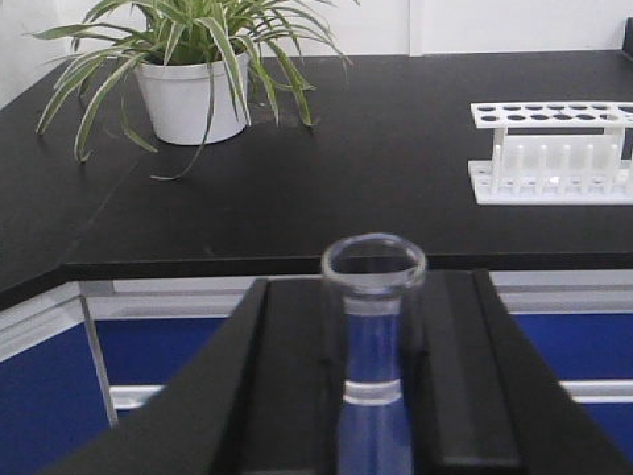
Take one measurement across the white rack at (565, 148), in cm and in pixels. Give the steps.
True size: about 12.8 cm
Edges: (565, 102), (565, 203)
Apparent size = 203 - 102 = 101 px
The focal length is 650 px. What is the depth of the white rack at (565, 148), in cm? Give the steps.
Distance = focal length * true size / apparent size = 650 * 12.8 / 101 = 82.4 cm
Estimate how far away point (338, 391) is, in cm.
9.3
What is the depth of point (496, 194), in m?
0.799
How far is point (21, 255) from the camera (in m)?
0.710
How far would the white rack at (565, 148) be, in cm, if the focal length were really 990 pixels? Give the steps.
Distance = focal length * true size / apparent size = 990 * 12.8 / 101 = 125.5 cm
